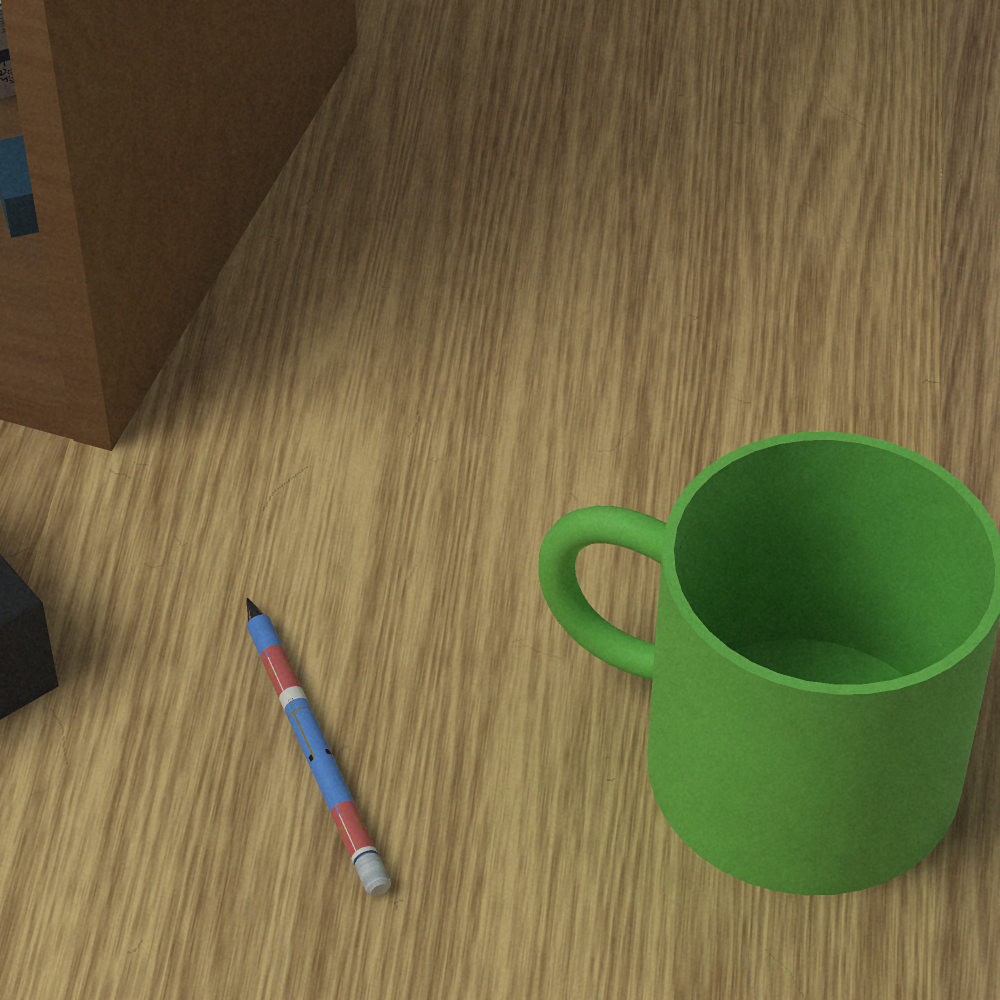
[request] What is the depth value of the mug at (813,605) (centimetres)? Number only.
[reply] 77.2
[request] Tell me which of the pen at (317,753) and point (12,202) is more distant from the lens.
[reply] point (12,202)
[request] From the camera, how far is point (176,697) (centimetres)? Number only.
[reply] 77.5
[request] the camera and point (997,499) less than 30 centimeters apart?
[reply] no
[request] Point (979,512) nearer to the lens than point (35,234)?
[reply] yes
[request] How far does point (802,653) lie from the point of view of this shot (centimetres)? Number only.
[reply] 78.1
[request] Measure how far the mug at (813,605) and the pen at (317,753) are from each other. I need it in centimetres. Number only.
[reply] 14.4
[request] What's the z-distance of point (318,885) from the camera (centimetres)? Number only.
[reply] 73.4
